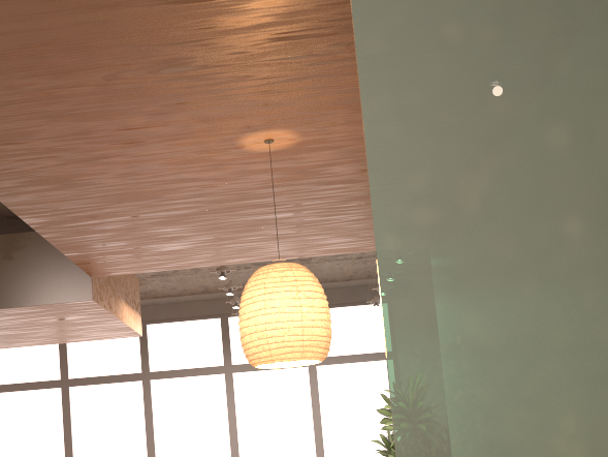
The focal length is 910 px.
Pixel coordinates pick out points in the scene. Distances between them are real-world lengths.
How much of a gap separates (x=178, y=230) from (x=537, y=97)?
172 inches

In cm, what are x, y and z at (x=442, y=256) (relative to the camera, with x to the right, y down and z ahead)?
(20, 4, 136)

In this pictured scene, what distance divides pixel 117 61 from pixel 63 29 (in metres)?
0.30

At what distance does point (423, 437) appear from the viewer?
130 cm

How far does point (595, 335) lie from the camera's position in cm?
134

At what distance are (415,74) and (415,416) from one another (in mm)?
511

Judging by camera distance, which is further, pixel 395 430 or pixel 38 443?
pixel 38 443

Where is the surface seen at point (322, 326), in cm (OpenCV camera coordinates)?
(8, 42, 393)

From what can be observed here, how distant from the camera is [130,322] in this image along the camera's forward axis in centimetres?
822

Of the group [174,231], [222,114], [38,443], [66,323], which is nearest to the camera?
[222,114]

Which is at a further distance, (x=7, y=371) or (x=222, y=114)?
(x=7, y=371)

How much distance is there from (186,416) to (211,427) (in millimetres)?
334

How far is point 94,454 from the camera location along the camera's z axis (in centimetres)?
1071

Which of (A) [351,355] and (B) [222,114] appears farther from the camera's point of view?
(A) [351,355]

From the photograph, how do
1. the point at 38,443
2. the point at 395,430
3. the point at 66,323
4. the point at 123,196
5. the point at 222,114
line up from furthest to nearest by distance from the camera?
the point at 38,443
the point at 66,323
the point at 123,196
the point at 222,114
the point at 395,430

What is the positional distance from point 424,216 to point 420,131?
0.42 feet

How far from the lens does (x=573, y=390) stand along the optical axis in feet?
4.33

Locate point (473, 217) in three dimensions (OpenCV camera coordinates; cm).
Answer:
(25, -1, 138)

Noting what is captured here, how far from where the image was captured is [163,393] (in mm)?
10890

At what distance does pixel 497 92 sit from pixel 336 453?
974 cm

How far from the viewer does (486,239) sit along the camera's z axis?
54.0 inches

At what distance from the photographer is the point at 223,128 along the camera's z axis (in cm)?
405

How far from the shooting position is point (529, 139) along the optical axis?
141cm
